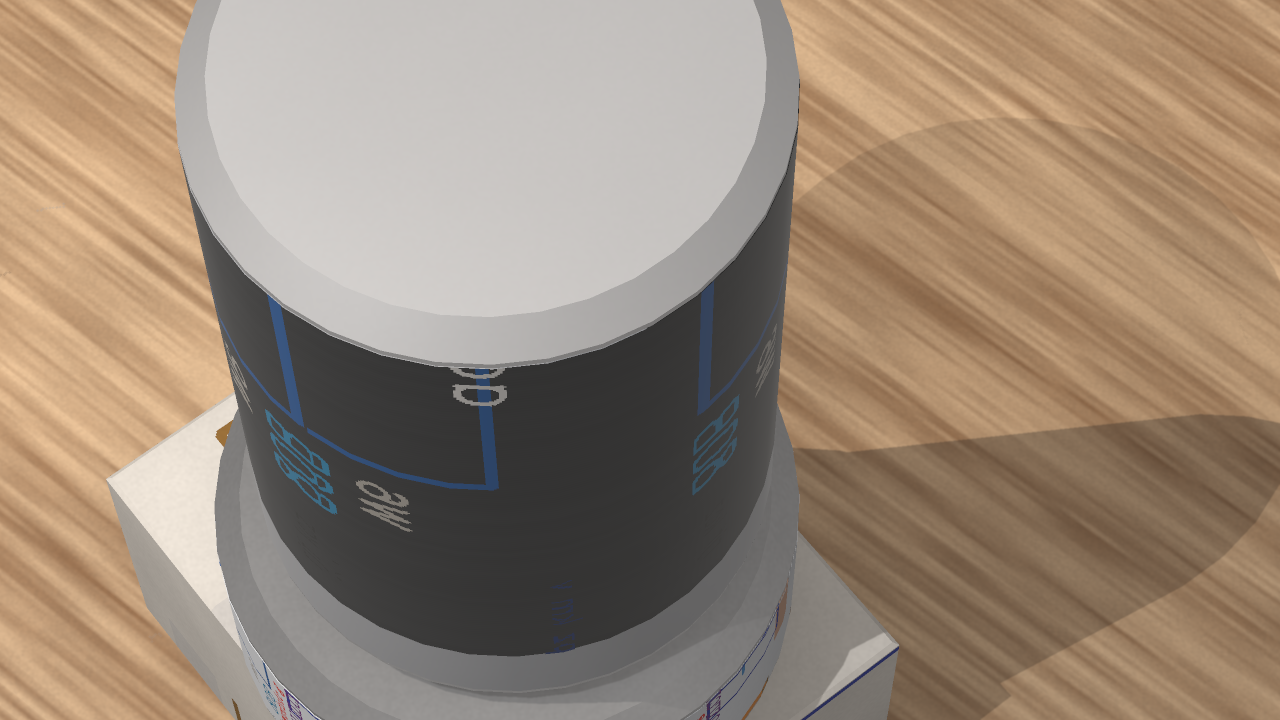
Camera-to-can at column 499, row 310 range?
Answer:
0.406 m
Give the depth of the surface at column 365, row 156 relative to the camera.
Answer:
0.415 m
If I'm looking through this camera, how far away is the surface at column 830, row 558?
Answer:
0.609 m
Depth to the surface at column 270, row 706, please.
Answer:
0.530 m
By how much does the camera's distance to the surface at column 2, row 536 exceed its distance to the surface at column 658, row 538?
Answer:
0.144 m
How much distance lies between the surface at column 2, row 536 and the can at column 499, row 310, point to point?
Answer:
0.227 m
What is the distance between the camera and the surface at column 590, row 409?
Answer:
0.423 m
